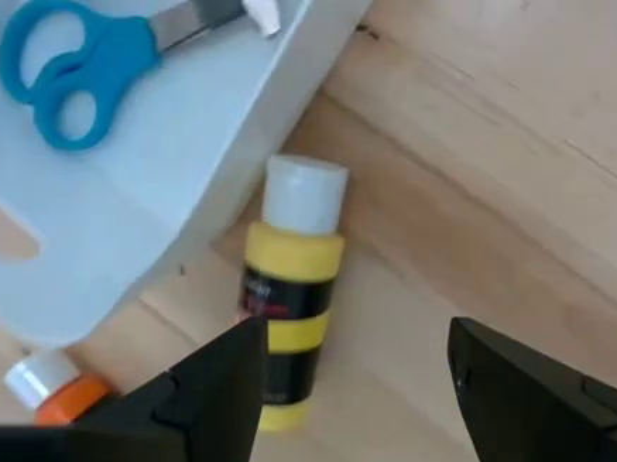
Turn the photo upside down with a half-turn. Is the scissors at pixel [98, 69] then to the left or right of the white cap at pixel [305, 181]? Right
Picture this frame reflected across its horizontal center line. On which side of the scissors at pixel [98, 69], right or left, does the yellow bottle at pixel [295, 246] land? Right
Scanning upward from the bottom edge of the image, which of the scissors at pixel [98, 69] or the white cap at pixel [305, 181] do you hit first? The white cap
